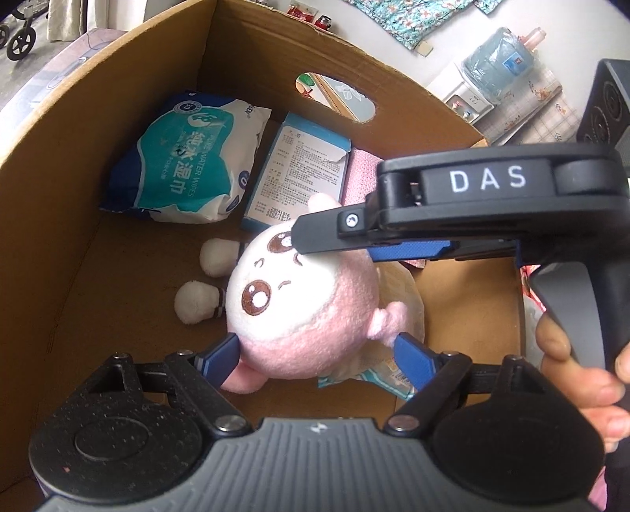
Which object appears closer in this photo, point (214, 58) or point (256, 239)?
point (256, 239)

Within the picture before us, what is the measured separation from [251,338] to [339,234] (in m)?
0.064

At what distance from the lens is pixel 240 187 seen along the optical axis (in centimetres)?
18.8

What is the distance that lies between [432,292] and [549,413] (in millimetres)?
190

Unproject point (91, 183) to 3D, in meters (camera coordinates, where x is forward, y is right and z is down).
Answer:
(0.134, -0.137, -0.052)

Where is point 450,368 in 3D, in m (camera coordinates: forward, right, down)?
(0.087, 0.044, 0.033)

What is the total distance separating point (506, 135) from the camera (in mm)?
1421

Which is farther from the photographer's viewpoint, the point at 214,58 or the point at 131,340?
the point at 214,58

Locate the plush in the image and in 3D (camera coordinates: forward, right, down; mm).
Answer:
(303, 303), at (128, -6, 15)

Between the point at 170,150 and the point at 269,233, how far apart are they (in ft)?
0.280

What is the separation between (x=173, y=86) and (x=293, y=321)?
0.699ft

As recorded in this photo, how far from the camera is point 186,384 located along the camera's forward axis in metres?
0.076

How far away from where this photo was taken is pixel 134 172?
0.477 ft

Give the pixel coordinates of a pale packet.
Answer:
(402, 296)

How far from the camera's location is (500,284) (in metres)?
0.178

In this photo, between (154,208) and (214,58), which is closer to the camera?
(154,208)

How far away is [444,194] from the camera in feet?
0.213

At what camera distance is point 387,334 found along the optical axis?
0.149m

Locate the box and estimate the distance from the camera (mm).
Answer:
(71, 221), 125 mm

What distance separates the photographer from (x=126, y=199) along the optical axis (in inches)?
5.93
